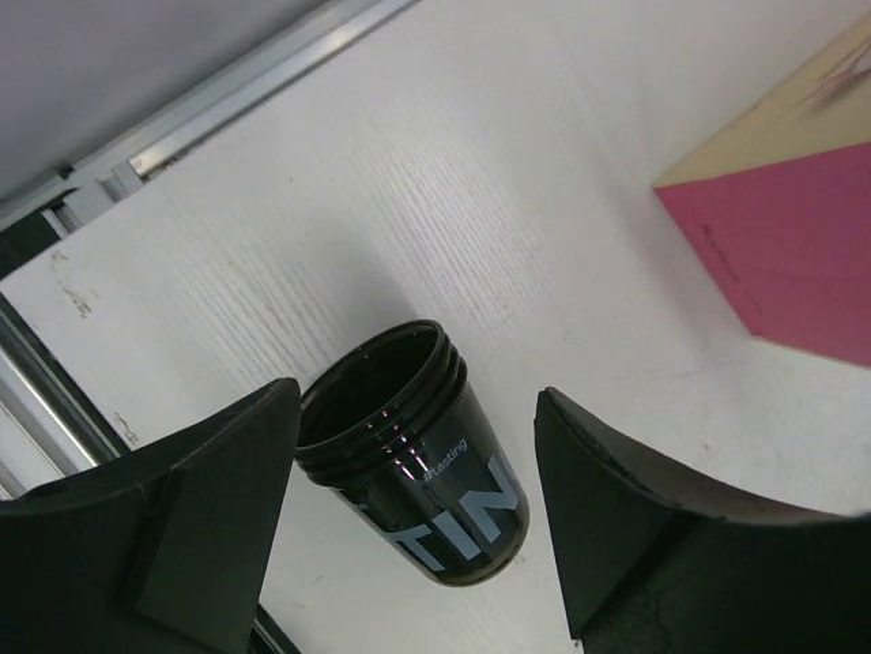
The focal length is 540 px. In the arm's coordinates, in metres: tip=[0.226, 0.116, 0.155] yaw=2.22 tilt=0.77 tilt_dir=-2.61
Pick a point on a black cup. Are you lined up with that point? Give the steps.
Black cup: at (398, 436)
Where the gripper would land, going straight down: (399, 340)
Error right in the image ≈ -0.003 m
Error up in the image ≈ -0.027 m
Image right, in the arm's axes = (cos(yaw), sin(yaw)) = (cos(2.22), sin(2.22)) = (-0.605, 0.797)
Image up, in the arm's axes = (-sin(yaw), cos(yaw)) = (-0.797, -0.605)
Move = error right × image right + error up × image up = -0.003 × (-0.605, 0.797) + (-0.027) × (-0.797, -0.605) = (0.023, 0.014) m
Target = tip + move = (0.226, 0.116) + (0.023, 0.014) = (0.249, 0.130) m
Length of the move = √(0.023² + 0.014²) = 0.027 m
Lined up (within 0.02 m)? 0.027 ≥ 0.02, so no
